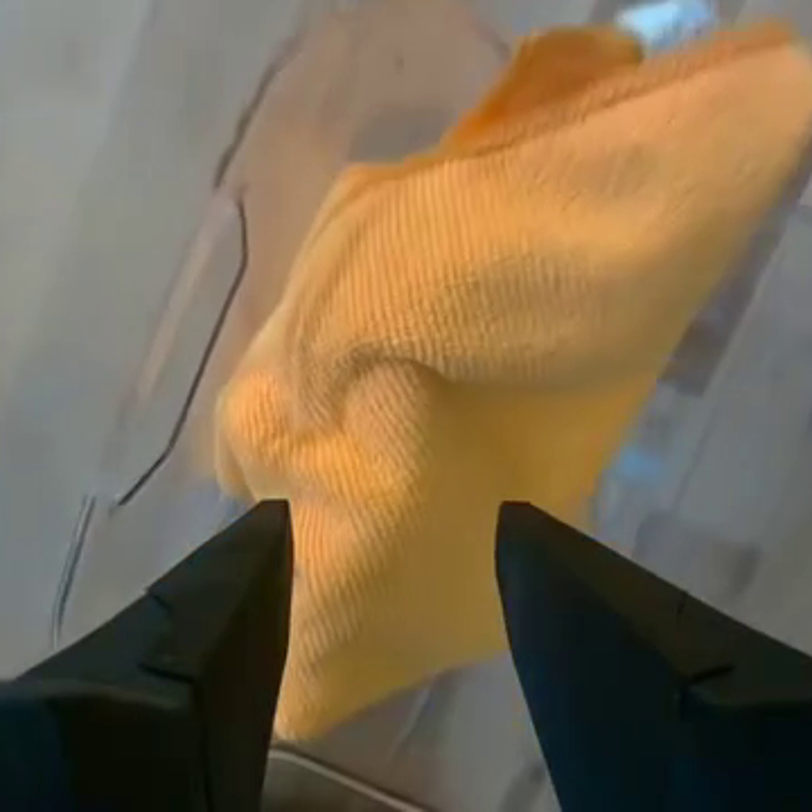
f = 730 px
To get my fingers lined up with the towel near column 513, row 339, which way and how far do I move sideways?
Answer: About 2.8 cm right, I think.
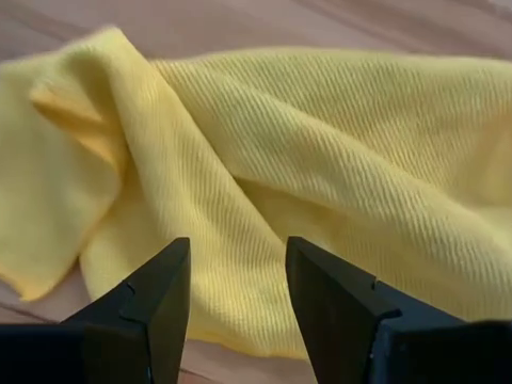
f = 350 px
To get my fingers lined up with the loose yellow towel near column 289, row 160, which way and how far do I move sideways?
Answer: About 2.2 cm right, I think.
